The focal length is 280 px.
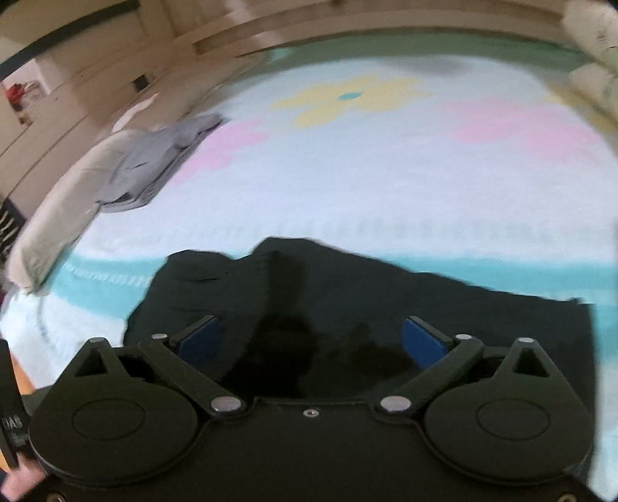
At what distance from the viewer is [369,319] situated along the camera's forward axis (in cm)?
21.1

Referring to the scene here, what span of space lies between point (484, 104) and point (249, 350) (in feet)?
1.846

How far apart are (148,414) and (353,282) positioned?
0.204 meters

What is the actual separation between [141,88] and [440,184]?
3.766 ft

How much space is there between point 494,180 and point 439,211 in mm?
99

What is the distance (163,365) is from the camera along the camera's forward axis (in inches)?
2.75

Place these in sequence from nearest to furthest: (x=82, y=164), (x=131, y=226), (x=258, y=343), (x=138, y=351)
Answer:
(x=138, y=351) < (x=258, y=343) < (x=131, y=226) < (x=82, y=164)

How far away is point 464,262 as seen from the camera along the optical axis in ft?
0.812

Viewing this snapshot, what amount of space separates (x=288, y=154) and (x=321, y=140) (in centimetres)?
6.0

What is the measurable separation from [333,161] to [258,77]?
64.4 centimetres

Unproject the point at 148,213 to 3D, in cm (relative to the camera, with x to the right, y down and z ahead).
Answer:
(-28.6, -7.4, 45.1)

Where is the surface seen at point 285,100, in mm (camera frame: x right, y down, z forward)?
(-60, -361, 610)

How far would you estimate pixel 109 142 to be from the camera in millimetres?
587

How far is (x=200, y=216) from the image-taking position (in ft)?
1.306

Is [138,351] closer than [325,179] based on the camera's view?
Yes

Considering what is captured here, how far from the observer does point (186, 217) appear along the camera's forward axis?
0.408 meters

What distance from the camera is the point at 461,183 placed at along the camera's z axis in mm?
312

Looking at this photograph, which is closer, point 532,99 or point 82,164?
point 532,99

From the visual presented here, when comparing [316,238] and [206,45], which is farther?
[206,45]

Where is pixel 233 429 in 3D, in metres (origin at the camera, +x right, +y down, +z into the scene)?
(-0.016, 0.035, 0.049)

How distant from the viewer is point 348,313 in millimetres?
219

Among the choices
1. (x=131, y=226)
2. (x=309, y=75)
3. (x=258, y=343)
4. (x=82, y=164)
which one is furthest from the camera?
(x=309, y=75)

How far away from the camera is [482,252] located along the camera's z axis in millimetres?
247
